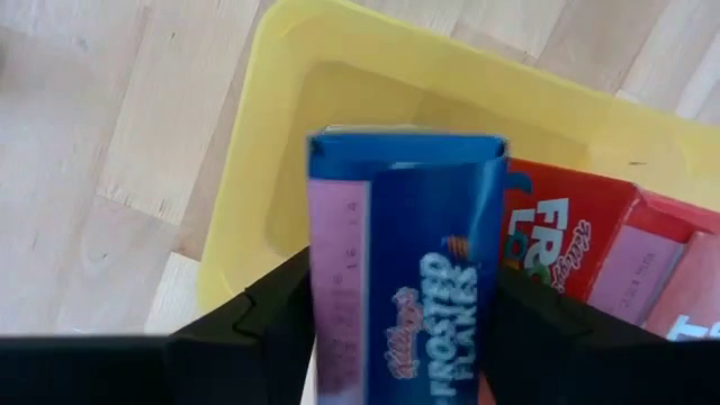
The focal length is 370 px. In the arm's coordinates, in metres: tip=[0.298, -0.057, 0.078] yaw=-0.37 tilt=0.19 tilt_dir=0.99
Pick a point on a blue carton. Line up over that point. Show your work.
Blue carton: pixel (406, 259)
Where the gripper would land: (393, 263)
Gap right in the image ≈ -0.003 m
Gap up in the image ≈ 0.013 m
Image right, in the arm's axes = (cos(yaw), sin(yaw)) = (cos(-0.37), sin(-0.37)) = (0.932, -0.362)
Image up, in the arm's axes = (-sin(yaw), cos(yaw)) = (0.362, 0.932)
Move = gap right * image right + gap up * image up = -0.003 * (0.932, -0.362) + 0.013 * (0.362, 0.932) = (0.002, 0.013) m
New position = tip + move = (0.298, -0.057) + (0.002, 0.013) = (0.300, -0.044) m
Distance to move = sqrt(0.002^2 + 0.013^2) = 0.013 m
Lined up already (within 0.02 m)? 0.013 < 0.02, so yes
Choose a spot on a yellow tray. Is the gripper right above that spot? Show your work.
Yellow tray: pixel (336, 101)
Where the gripper would land: (393, 263)
Gap right in the image ≈ -0.018 m
Gap up in the image ≈ 0.054 m
Image right, in the arm's axes = (cos(yaw), sin(yaw)) = (cos(-0.37), sin(-0.37)) = (0.932, -0.362)
Image up, in the arm's axes = (-sin(yaw), cos(yaw)) = (0.362, 0.932)
Move = gap right * image right + gap up * image up = -0.018 * (0.932, -0.362) + 0.054 * (0.362, 0.932) = (0.003, 0.057) m
New position = tip + move = (0.298, -0.057) + (0.003, 0.057) = (0.301, 0.000) m
Distance to move = sqrt(0.003^2 + 0.057^2) = 0.057 m
Lined up (within 0.02 m)? 0.057 >= 0.02, so no
